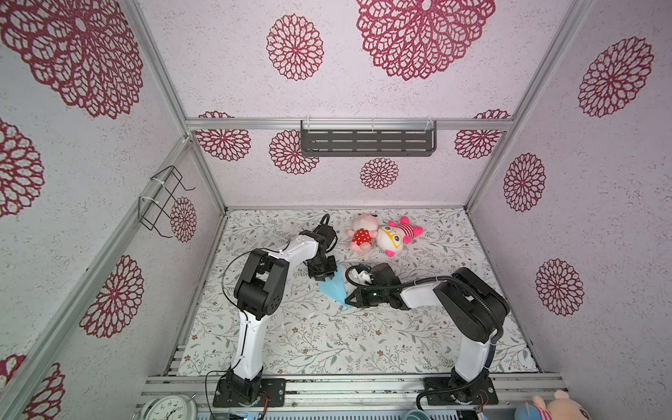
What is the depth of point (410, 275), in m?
1.012
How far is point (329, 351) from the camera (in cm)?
83.6
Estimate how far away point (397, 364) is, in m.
0.807
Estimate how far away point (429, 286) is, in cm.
61.9
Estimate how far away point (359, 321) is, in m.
0.895
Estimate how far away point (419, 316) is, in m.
0.907
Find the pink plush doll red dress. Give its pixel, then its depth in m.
(365, 226), 1.082 m
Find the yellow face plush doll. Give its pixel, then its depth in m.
(391, 237), 1.025 m
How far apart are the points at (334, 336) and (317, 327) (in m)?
0.066
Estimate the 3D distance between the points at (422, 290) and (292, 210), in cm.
76.8
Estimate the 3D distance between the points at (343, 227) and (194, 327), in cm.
67.8
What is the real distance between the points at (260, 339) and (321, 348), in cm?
27.9
